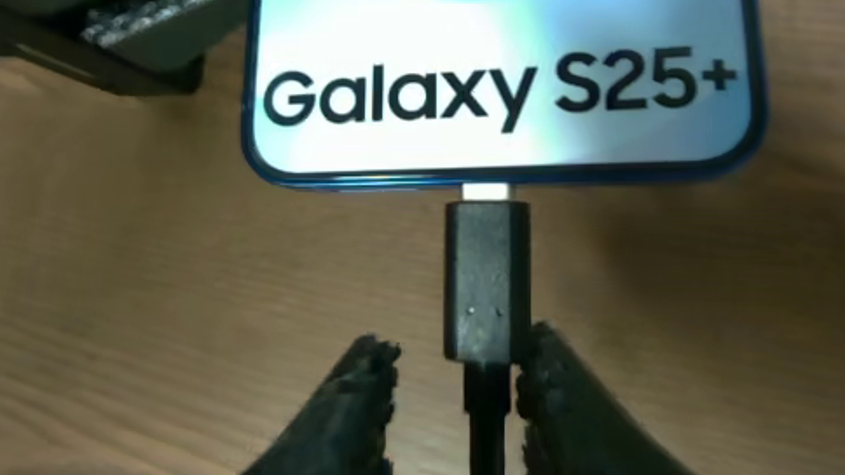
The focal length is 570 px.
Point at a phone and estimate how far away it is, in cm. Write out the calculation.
Pixel: (505, 32)
Edges: (251, 31), (757, 19)
Apparent size = √((757 - 251)² + (31 - 19)²) = 506 px
Actual size ≈ 7.0 cm
Distance from the camera = focal length × actual size / apparent size = 570 × 7.0 / 506 = 7.9 cm
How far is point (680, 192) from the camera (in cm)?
26.1
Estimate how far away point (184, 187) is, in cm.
30.8
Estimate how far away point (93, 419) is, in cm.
27.0
